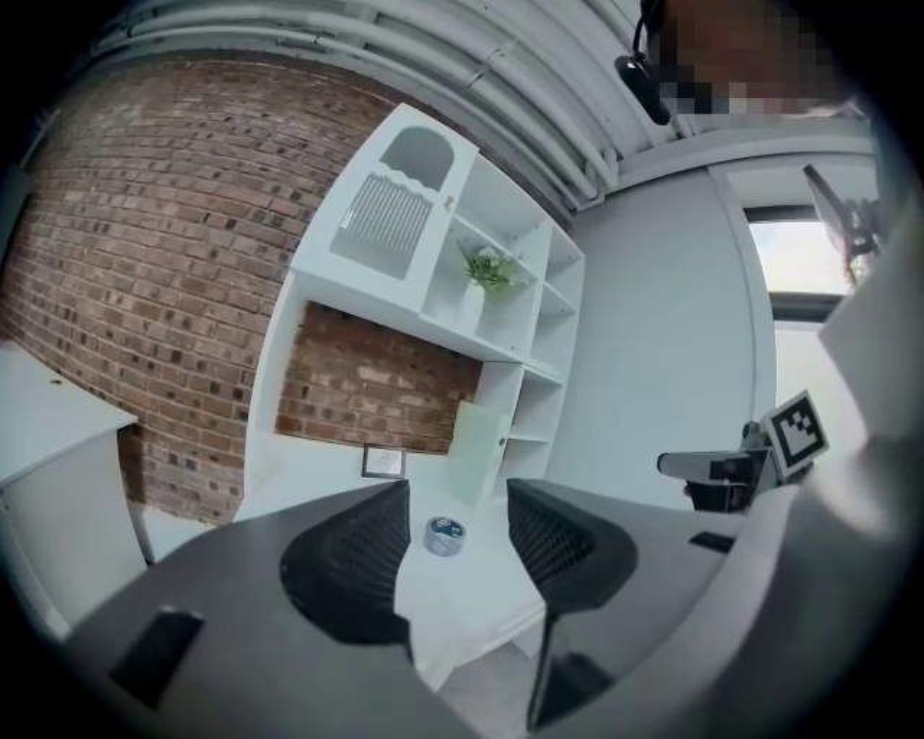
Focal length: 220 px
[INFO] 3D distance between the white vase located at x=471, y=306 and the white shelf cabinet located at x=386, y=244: 31.4 cm
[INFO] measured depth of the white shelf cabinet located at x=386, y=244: 45.9 cm
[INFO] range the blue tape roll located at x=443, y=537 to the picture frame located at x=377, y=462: 38.9 cm
